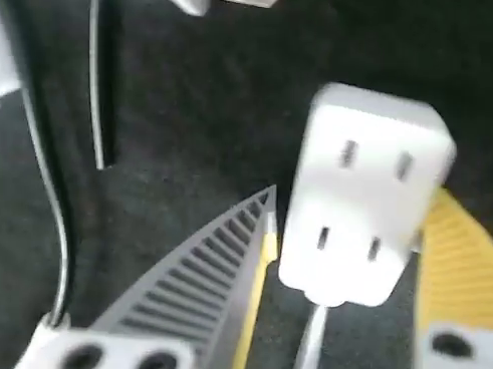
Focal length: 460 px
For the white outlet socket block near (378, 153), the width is 2.9 centimeters.
